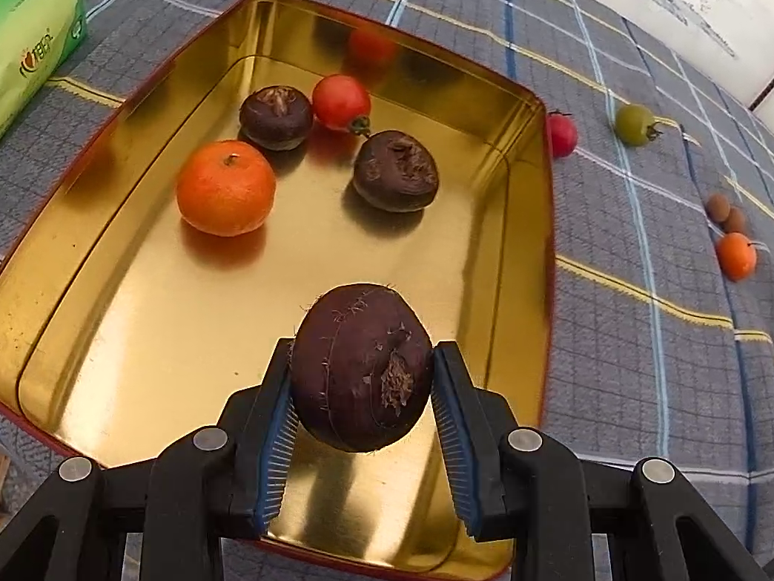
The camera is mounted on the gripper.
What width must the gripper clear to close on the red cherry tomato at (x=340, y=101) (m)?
Looks like 0.030 meters.

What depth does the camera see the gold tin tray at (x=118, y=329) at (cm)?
Approximately 15.7 centimeters.

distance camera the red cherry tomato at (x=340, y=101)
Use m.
That's 0.221 meters.

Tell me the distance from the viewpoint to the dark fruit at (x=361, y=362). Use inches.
It's roughly 3.7 inches from the lens.

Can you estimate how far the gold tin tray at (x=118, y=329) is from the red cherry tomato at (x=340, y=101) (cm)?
Somewhere around 14.8 centimeters.

